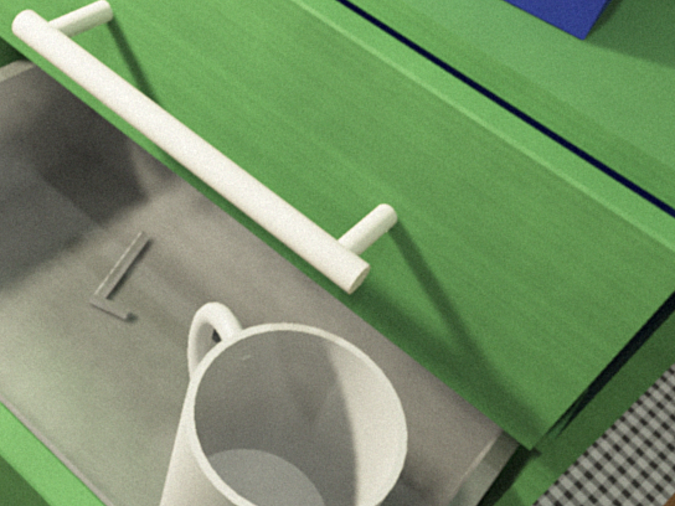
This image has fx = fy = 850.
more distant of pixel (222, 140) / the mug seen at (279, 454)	The mug seen at (279, 454)
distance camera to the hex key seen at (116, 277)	44 cm
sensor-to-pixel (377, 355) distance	43 cm
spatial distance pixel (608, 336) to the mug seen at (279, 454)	19 cm
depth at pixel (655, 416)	65 cm
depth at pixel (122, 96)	28 cm
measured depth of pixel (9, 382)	39 cm
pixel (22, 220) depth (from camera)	46 cm
